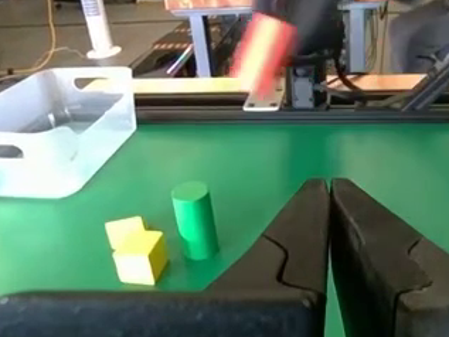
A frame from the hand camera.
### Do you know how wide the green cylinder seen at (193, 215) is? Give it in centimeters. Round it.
3 centimeters

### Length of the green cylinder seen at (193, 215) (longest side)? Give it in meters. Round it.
0.07 meters

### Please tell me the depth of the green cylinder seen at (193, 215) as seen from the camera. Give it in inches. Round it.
14 inches

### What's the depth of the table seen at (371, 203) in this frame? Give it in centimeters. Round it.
9 centimeters

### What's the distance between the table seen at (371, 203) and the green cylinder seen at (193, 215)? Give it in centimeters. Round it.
30 centimeters

